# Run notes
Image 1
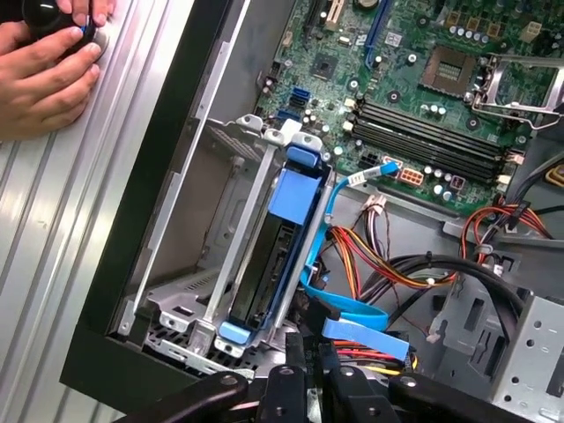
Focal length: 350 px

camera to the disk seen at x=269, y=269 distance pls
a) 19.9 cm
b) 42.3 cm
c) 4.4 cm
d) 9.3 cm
a) 19.9 cm
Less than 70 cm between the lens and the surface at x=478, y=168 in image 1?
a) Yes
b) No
a) Yes
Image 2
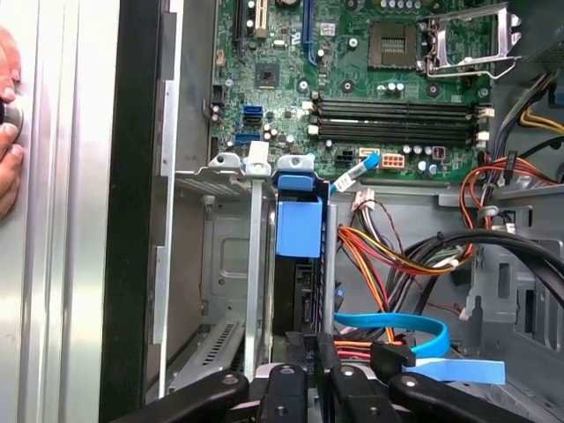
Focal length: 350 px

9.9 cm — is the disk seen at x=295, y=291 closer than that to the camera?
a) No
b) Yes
a) No
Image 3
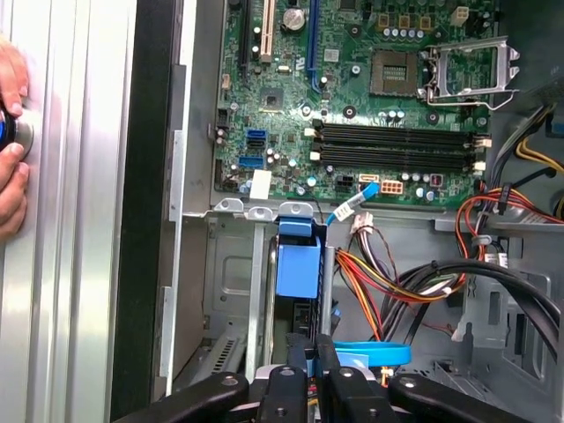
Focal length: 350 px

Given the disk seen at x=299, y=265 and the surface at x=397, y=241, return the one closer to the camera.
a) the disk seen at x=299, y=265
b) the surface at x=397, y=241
a) the disk seen at x=299, y=265
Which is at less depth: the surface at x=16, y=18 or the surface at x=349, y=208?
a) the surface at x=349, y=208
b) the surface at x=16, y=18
a) the surface at x=349, y=208
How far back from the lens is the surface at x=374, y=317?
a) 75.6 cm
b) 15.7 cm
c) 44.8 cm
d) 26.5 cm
d) 26.5 cm
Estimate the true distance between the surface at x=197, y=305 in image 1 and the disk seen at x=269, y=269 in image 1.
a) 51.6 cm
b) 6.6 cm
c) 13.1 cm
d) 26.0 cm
b) 6.6 cm
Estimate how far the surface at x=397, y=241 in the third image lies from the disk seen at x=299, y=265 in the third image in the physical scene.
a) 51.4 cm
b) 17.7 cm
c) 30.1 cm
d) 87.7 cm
b) 17.7 cm
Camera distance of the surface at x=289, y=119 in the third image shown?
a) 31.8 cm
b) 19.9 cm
a) 31.8 cm
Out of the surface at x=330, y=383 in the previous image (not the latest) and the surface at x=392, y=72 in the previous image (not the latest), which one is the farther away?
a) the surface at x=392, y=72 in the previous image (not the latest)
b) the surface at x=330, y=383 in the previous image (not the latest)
a) the surface at x=392, y=72 in the previous image (not the latest)
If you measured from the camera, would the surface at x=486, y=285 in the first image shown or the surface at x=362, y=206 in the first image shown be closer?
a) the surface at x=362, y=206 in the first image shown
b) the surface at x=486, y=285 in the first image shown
b) the surface at x=486, y=285 in the first image shown
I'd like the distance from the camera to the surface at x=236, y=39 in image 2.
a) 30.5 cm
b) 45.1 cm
a) 30.5 cm
